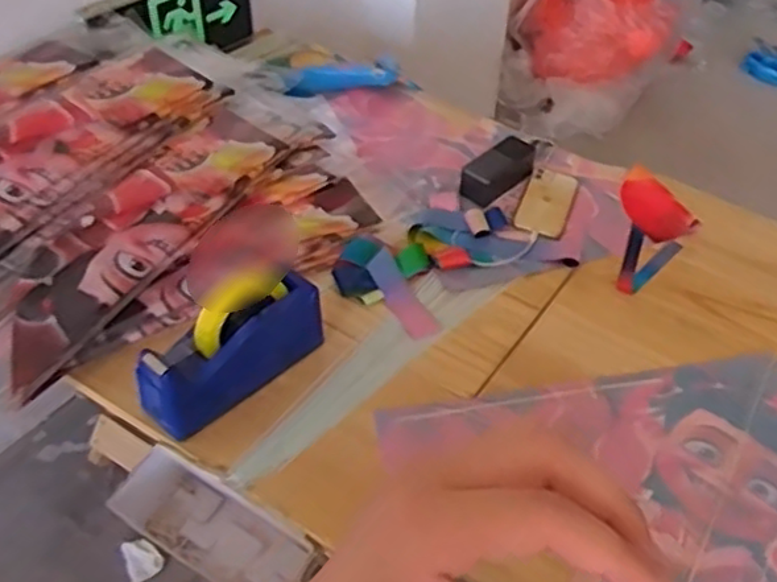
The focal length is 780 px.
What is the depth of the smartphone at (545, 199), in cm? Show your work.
Edges: (556, 171), (535, 233)
Actual size across the line of sight ≈ 10.0 cm
Size in pixels = √((556 − 535)² + (233 − 171)²) = 65 px
Distance = focal length × actual size ÷ size in pixels = 780 × 10.0 ÷ 65 = 120.0 cm
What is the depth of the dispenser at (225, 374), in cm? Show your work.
Edges: (141, 406), (321, 310)
Actual size across the line of sight ≈ 21.6 cm
Size in pixels = √((321 − 141)² + (406 − 310)²) = 204 px
Distance = focal length × actual size ÷ size in pixels = 780 × 21.6 ÷ 204 = 82.6 cm
